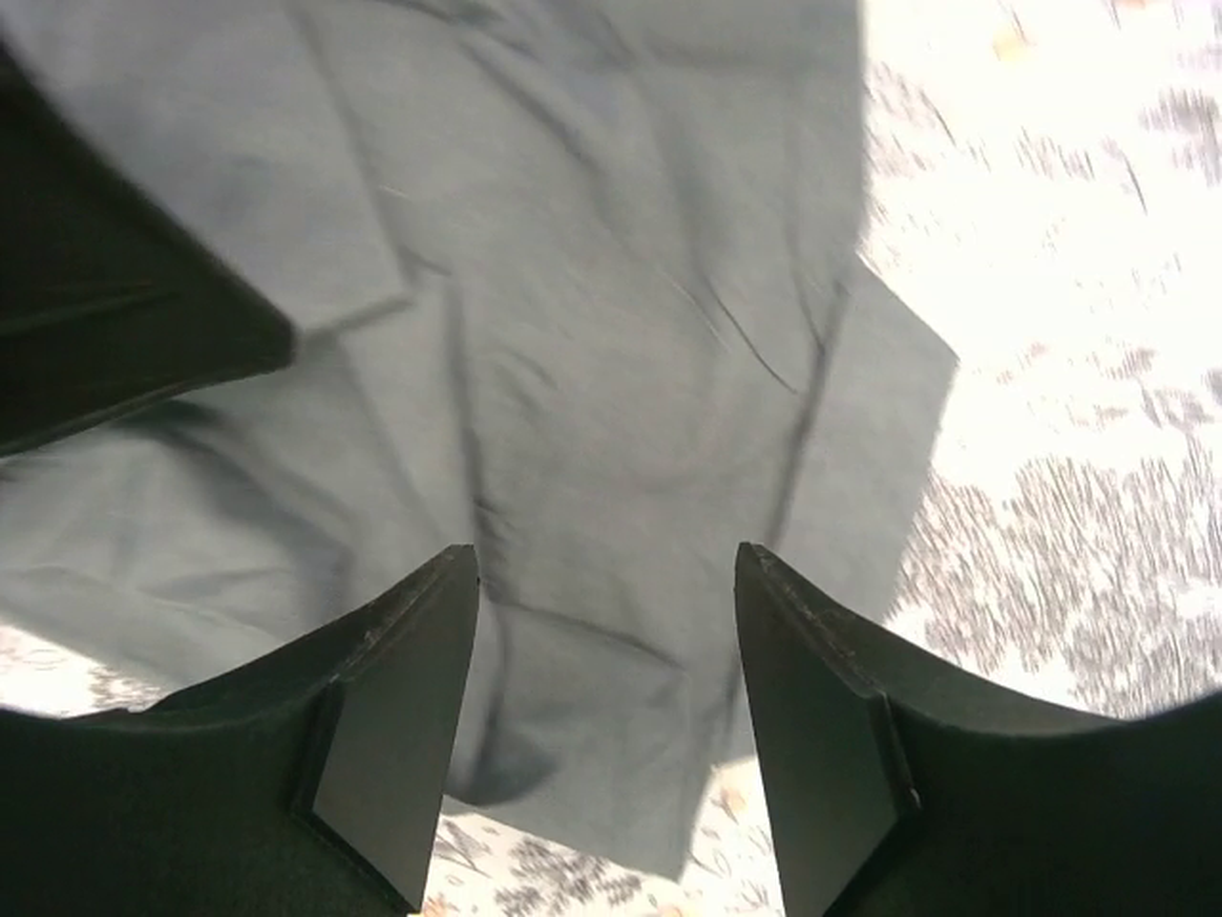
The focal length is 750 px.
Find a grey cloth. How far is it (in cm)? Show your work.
Location: (548, 230)
Endpoints: (79, 436), (932, 436)
Span in pixels = 932 − 79 = 853 px
True span ≈ 31.1 cm
Distance from the camera = focal length × true span ÷ span in pixels = 750 × 31.1 ÷ 853 = 27.3 cm
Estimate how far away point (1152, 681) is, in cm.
26.1
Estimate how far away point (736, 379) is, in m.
0.26
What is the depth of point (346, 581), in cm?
27.5
